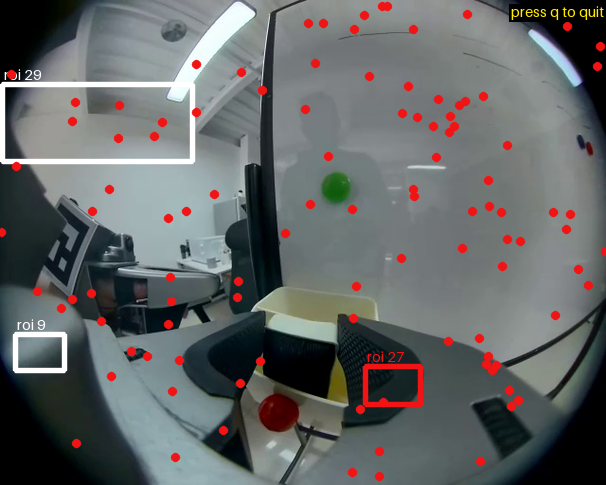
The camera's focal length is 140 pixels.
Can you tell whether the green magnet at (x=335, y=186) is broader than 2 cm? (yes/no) Yes
